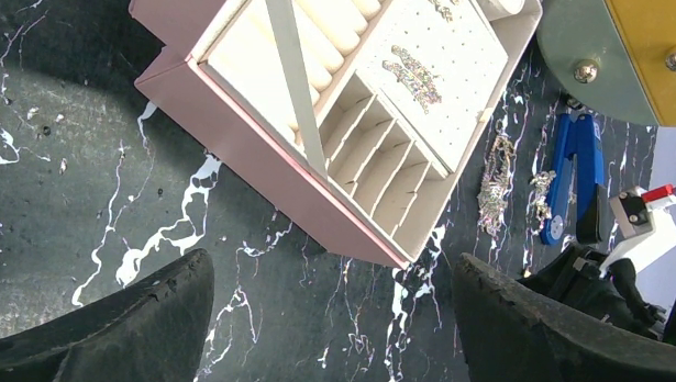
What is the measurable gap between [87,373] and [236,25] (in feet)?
0.559

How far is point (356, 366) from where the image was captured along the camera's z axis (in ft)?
1.220

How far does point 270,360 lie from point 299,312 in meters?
0.038

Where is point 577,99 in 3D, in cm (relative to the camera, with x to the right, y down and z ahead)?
(25.8, -9.9, 51.2)

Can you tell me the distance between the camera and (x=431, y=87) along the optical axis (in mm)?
293

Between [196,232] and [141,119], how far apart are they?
72 millimetres

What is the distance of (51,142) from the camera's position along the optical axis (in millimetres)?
236

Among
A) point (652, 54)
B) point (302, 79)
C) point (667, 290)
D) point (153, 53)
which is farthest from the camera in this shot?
point (667, 290)

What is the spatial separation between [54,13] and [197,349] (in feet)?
0.640

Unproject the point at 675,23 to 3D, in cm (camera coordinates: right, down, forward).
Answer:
(27.4, -13.6, 38.5)

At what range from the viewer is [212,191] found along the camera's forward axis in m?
0.291

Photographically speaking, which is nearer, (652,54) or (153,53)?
(153,53)

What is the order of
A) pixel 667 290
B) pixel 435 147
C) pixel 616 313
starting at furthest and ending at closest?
pixel 667 290, pixel 616 313, pixel 435 147

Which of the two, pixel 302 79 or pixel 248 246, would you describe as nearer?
pixel 302 79

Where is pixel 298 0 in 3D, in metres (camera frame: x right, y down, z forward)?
(-0.020, -0.096, 0.244)

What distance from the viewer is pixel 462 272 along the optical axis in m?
0.138

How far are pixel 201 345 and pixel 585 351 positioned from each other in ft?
0.339

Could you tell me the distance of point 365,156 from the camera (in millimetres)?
268

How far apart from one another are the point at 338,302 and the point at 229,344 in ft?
0.296

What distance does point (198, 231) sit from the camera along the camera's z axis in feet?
0.939

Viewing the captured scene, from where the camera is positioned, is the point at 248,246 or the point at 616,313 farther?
the point at 616,313

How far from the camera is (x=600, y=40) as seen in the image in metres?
0.430

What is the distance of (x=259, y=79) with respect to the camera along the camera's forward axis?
0.228 m
